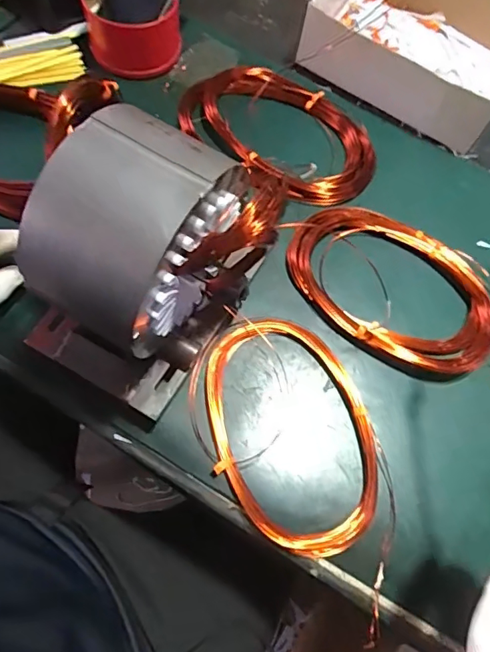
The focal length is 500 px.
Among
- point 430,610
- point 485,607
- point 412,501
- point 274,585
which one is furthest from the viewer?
point 274,585

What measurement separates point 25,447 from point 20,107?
1.260ft

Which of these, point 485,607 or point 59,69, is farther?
point 59,69

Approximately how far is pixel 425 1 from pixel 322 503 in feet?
2.189

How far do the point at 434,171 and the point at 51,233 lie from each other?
453 millimetres

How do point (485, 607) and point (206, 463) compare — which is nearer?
point (485, 607)

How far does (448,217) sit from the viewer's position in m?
0.569

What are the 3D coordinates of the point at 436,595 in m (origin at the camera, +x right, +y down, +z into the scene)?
(0.157, 0.222, 0.408)

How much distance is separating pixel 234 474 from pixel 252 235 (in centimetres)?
21.0

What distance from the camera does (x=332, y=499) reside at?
0.431 metres

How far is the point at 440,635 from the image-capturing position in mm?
404

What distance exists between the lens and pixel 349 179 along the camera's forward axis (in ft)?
1.795

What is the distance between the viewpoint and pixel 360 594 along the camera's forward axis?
41.1cm

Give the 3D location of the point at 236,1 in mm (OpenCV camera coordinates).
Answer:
(-11, -438, 671)

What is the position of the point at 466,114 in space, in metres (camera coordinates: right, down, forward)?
(0.250, -0.239, 0.562)

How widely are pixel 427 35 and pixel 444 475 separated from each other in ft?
1.807

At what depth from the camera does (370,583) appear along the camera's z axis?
0.410 meters

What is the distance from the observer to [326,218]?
520mm

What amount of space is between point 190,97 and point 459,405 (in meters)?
0.456

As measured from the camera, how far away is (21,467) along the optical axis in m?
0.571

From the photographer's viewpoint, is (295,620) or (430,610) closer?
(430,610)

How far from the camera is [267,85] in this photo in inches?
22.99

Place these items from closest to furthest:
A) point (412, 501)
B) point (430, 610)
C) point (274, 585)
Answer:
point (430, 610), point (412, 501), point (274, 585)
